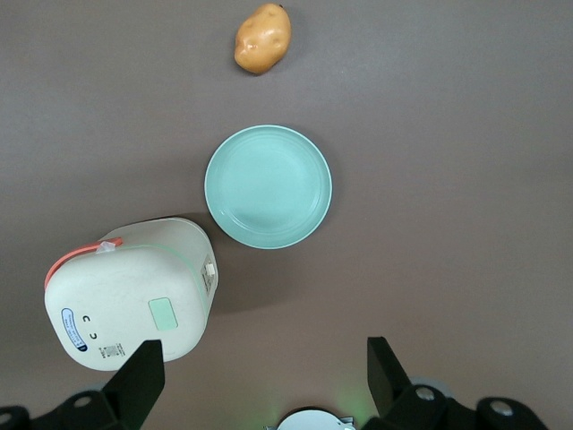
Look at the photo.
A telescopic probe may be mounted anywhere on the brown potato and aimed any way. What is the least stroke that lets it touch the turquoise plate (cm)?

7.2 centimetres

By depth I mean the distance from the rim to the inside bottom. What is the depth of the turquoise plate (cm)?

1.5 centimetres

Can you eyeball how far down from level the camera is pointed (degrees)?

73 deg

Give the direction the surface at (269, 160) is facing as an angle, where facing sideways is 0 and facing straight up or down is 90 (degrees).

89 deg

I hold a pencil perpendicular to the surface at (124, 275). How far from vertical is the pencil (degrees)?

14 deg

